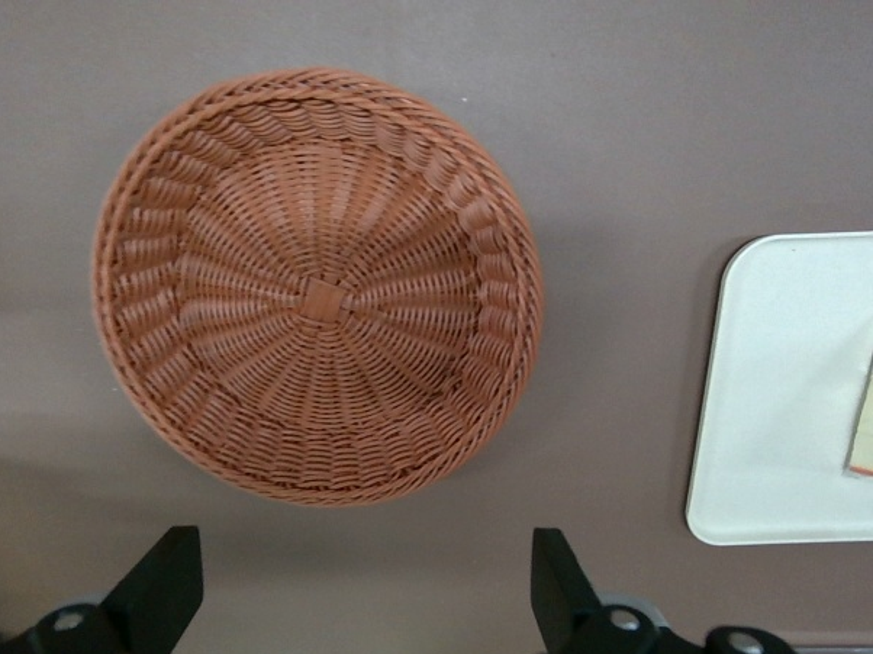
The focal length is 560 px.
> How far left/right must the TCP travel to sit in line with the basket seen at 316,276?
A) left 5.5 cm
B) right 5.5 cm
A) left 5.5 cm
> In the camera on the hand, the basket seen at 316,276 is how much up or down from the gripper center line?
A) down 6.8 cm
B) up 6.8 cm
B) up 6.8 cm
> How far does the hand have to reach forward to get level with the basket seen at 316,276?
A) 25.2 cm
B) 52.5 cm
A) 25.2 cm
